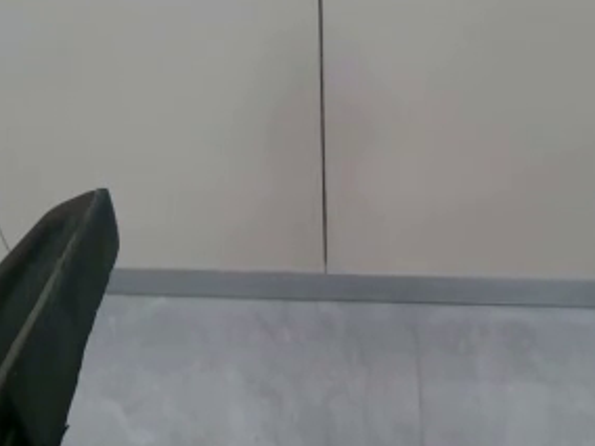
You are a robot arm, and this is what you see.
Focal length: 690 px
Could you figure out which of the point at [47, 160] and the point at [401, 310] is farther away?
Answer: The point at [401, 310]
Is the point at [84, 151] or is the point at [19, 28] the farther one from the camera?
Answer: The point at [84, 151]
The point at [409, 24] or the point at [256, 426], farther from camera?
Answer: The point at [256, 426]
